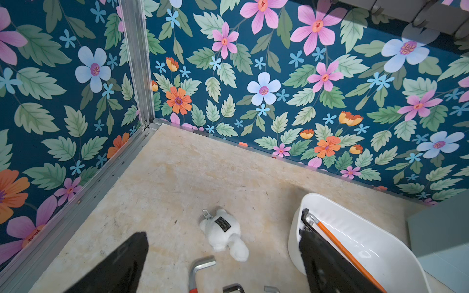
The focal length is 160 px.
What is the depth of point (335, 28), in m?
0.347
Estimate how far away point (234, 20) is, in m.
0.373
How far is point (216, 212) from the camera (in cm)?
37.9
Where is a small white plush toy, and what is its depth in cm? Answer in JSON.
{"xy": [220, 228], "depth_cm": 31.5}
